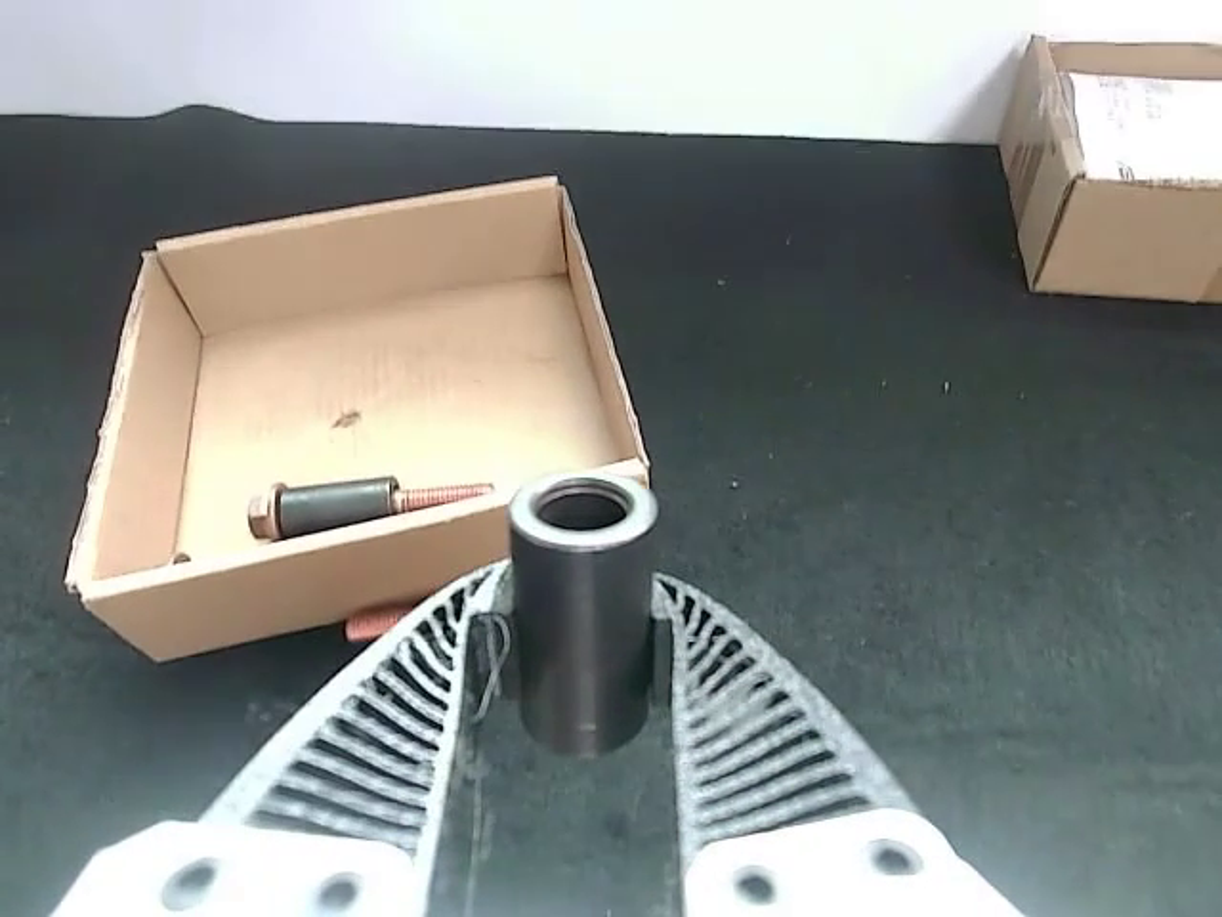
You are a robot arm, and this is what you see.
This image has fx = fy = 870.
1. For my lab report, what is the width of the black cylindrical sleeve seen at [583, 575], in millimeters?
18 millimeters
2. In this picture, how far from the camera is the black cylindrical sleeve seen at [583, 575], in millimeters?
109 millimeters
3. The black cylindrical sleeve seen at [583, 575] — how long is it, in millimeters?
40 millimeters
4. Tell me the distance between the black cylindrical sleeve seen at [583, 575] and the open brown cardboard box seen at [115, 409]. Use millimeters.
221 millimeters
